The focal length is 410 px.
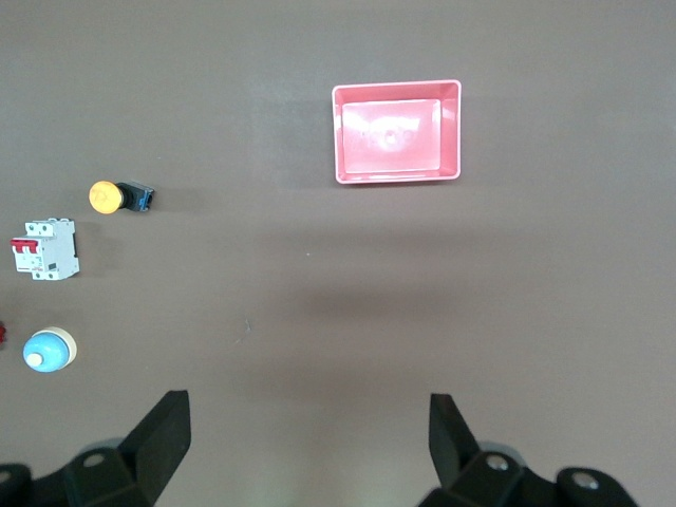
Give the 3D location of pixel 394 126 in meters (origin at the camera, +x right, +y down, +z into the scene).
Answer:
(0.069, -0.165, 0.523)

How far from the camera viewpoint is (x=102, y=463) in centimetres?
10.5

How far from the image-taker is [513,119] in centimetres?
52.0

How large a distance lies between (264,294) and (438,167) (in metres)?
0.293

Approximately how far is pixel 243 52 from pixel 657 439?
2.645 feet

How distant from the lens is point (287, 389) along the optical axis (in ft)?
1.994

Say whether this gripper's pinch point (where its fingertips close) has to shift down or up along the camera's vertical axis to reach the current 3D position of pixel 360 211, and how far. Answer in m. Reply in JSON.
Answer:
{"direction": "up", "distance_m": 0.118}

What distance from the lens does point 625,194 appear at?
1.756 ft

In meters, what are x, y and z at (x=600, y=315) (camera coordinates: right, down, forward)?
(0.366, 0.085, 0.570)

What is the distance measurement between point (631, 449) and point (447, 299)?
1.224ft

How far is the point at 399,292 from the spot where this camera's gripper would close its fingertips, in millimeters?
419

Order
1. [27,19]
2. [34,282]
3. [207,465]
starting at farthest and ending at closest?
[207,465], [34,282], [27,19]

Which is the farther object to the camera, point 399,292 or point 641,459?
point 641,459

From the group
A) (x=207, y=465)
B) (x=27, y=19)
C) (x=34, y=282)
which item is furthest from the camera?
(x=207, y=465)

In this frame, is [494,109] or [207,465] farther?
[207,465]

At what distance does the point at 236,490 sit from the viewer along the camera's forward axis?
64.9cm

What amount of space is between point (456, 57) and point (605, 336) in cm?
43.6

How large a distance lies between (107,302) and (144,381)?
13.2cm

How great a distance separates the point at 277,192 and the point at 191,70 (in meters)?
0.188

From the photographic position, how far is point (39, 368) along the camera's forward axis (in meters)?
0.573

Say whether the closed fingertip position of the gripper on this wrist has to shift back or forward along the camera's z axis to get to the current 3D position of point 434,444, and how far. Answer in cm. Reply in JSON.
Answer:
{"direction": "back", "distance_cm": 2.3}

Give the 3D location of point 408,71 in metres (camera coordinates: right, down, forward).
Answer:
(0.085, -0.231, 0.512)

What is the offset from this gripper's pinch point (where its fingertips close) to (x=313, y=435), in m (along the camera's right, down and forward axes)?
(-0.031, 0.216, 0.459)

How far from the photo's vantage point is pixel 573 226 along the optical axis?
0.546 metres

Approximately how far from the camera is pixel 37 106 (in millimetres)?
533

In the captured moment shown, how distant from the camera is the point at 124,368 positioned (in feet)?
1.997
